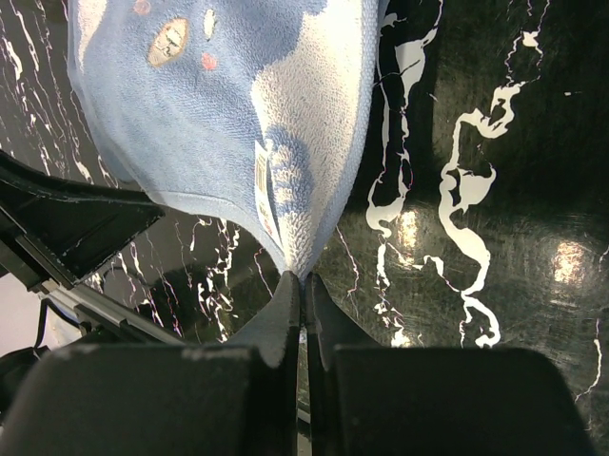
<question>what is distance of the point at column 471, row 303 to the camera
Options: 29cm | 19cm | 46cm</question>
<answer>19cm</answer>
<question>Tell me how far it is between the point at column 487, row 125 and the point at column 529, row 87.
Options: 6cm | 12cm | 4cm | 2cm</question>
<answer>2cm</answer>
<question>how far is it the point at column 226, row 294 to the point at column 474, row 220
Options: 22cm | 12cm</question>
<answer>22cm</answer>
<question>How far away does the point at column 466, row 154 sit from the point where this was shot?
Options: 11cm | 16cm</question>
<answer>16cm</answer>
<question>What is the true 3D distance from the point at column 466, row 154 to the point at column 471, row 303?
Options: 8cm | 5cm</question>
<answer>8cm</answer>
